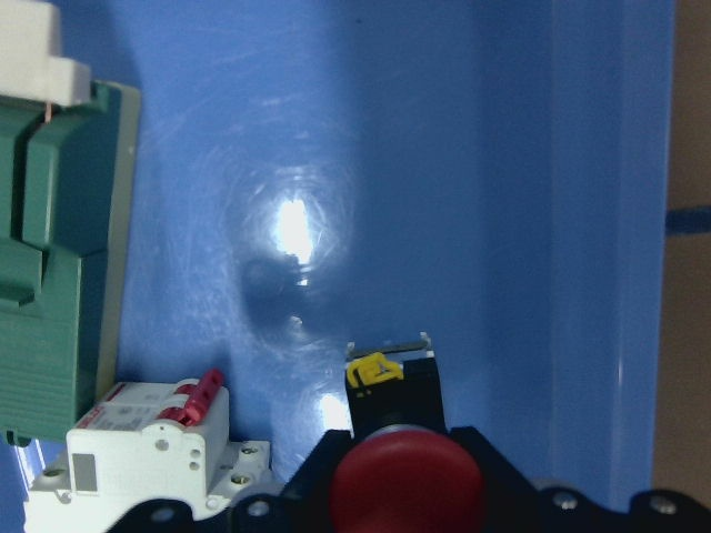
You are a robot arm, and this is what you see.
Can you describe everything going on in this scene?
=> A shiny, scuffed blue tray or bin holds a few electrical parts. A green device sits on the left, with a white circuit breaker that has red levers below it, and a black part with a round red top and a yellow piece is at the bottom. Past the tray's right edge, a brown surface with a dark line across it can be seen.
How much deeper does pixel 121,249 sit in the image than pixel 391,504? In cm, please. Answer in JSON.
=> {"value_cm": 8.3}
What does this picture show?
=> It shows a close view from above of several electrical components in a blue plastic tray.
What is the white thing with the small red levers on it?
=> It looks like a circuit breaker.
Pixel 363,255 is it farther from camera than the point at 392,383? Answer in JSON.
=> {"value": true}
